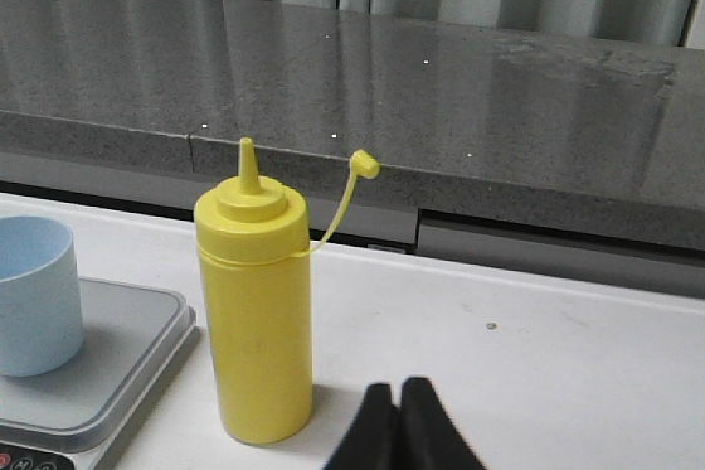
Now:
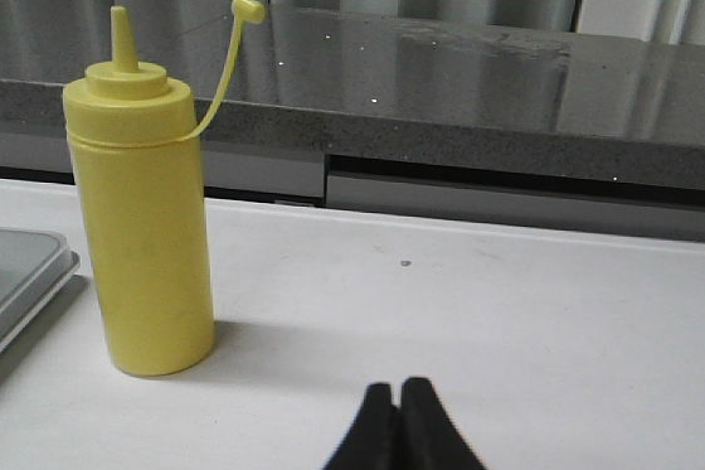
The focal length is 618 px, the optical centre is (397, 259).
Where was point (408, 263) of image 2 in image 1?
[494, 327]
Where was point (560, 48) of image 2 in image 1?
[666, 72]
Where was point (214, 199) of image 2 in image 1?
[313, 241]
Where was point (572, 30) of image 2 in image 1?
[681, 42]
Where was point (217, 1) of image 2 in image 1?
[319, 15]
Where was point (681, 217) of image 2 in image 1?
out of view
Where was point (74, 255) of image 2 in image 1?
[192, 311]
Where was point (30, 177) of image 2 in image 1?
[151, 210]
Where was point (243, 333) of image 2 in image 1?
[337, 400]
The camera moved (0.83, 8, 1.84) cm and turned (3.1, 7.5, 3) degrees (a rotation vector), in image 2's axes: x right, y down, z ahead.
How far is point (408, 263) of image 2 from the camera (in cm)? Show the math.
Same point in image 1: (494, 327)
Lens distortion: small
Without the rotation = (494, 327) rotated by (-3.1, -7.5, -3) degrees = (417, 357)
Shift in y = 357 - 263 = 94 px
Pixels from centre = 357 - 259 = 98 px
Depth = (focal length · move down - pixels from centre · move ahead) / shift = (618 · 8 - 98 · 1.84) / 94 = (4944 - 180.32) / 94 = 4763.68 / 94 = 50.7 cm
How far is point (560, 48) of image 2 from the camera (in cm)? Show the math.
Same point in image 1: (666, 72)
Lens distortion: small
Without the rotation = (666, 72) rotated by (-3.1, -7.5, -3) degrees = (563, 105)
Shift in y = 105 - 48 = 57 px
Pixels from centre = 105 - 259 = -154 px
Depth = (focal length · move down - pixels from centre · move ahead) / shift = (618 · 8 - (-154) · 1.84) / 57 = (4944 - (-283.36)) / 57 = 5227.36 / 57 = 91.7 cm
